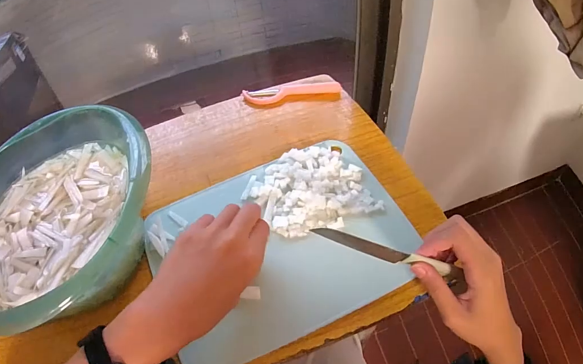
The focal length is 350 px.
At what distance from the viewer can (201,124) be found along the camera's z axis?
51.8 cm

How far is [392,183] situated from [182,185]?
0.885ft

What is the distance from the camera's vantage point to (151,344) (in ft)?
0.77

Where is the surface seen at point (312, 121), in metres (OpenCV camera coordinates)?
(0.032, -0.089, 0.513)

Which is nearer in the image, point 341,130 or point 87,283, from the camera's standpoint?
point 87,283

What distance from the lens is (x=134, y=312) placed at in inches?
9.40

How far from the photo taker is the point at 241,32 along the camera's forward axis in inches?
78.41

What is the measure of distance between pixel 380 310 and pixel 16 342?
1.442 ft

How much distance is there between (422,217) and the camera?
0.40m

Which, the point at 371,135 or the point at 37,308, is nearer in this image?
the point at 37,308

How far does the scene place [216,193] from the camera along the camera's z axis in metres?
0.43

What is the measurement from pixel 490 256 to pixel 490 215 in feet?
4.32

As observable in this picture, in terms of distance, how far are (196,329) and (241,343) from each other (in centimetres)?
8.6

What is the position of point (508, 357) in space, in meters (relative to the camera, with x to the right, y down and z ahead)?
(0.222, 0.157, 0.264)

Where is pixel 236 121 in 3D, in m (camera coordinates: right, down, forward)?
(-0.081, -0.092, 0.519)

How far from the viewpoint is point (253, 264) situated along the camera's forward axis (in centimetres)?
29.2

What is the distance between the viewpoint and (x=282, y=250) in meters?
0.37

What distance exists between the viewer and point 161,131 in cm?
51.6

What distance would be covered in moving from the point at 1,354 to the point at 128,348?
0.26m

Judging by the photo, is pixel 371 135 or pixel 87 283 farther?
pixel 371 135

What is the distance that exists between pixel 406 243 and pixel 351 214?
0.234 feet
